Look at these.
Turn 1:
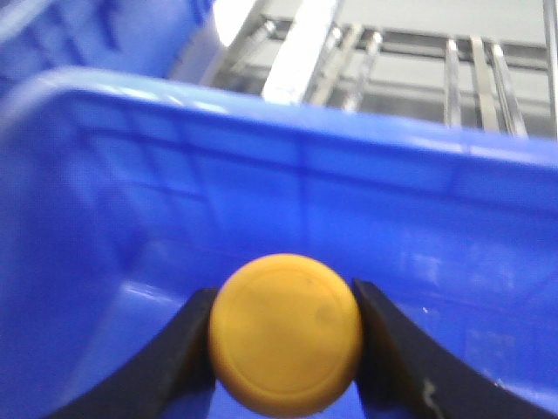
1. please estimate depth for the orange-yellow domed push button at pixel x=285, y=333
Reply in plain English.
The orange-yellow domed push button at pixel x=285, y=333 sits 11.0 cm from the camera.
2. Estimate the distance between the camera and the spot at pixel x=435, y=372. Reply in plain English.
From the lens, the spot at pixel x=435, y=372 is about 7.2 cm away.
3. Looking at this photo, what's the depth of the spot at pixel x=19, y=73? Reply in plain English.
From the lens, the spot at pixel x=19, y=73 is about 27.5 cm away.
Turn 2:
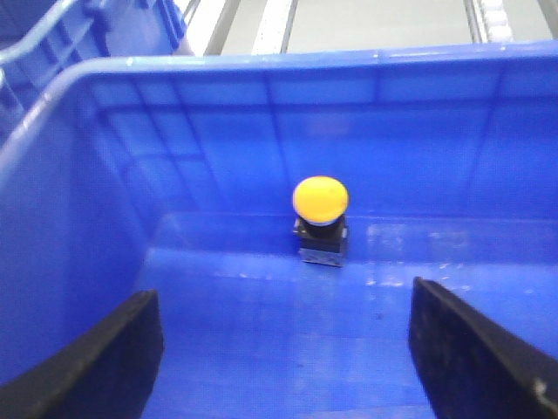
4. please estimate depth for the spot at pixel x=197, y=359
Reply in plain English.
The camera sees the spot at pixel x=197, y=359 at a depth of 32.6 cm.
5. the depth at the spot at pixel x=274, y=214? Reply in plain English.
Seen from the camera, the spot at pixel x=274, y=214 lies at a depth of 39.1 cm.
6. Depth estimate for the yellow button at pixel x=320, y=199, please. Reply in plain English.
The camera's distance to the yellow button at pixel x=320, y=199 comes out to 30.1 cm.
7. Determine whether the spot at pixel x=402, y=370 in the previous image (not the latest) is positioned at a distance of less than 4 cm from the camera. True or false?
False
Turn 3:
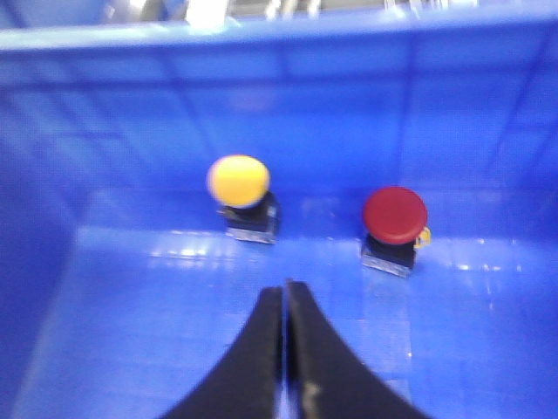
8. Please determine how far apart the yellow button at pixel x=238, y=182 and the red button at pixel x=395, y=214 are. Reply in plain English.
From the yellow button at pixel x=238, y=182 to the red button at pixel x=395, y=214 it is 10.3 cm.
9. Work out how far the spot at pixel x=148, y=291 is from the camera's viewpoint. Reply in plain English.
Relative to the camera, the spot at pixel x=148, y=291 sits at a depth of 34.3 cm.
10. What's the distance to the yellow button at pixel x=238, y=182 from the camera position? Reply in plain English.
The camera is separated from the yellow button at pixel x=238, y=182 by 28.7 cm.
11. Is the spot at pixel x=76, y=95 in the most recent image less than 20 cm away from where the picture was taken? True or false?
False
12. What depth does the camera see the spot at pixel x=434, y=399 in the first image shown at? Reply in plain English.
From the lens, the spot at pixel x=434, y=399 in the first image shown is about 6.4 cm away.
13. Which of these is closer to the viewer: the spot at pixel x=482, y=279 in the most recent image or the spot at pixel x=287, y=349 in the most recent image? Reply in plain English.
Between the spot at pixel x=287, y=349 in the most recent image and the spot at pixel x=482, y=279 in the most recent image, the nearer to the camera turns out to be the spot at pixel x=287, y=349 in the most recent image.
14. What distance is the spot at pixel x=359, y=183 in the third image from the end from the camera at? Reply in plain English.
The spot at pixel x=359, y=183 in the third image from the end appears at a camera distance of 21.2 cm.
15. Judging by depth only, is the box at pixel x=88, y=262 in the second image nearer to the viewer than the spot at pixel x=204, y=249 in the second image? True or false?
True
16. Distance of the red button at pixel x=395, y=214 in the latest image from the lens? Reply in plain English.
The estimated depth of the red button at pixel x=395, y=214 in the latest image from the camera is 26.4 cm.
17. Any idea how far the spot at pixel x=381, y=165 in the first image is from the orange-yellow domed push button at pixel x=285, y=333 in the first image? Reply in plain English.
distance from the spot at pixel x=381, y=165 in the first image to the orange-yellow domed push button at pixel x=285, y=333 in the first image is roughly 11.0 cm
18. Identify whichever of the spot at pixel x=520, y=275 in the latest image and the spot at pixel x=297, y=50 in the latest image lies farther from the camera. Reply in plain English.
Comparing the spot at pixel x=520, y=275 in the latest image with the spot at pixel x=297, y=50 in the latest image, the object at greater depth is the spot at pixel x=520, y=275 in the latest image.
